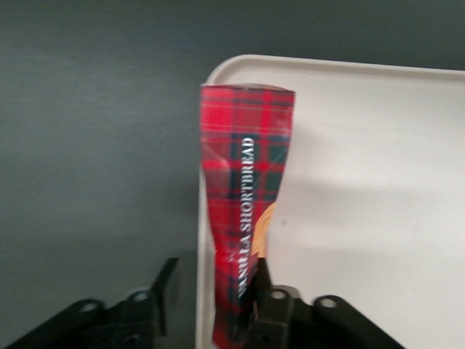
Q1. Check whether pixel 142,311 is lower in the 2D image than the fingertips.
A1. yes

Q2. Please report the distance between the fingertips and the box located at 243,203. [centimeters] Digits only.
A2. 6.0

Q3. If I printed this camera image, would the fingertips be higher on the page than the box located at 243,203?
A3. no

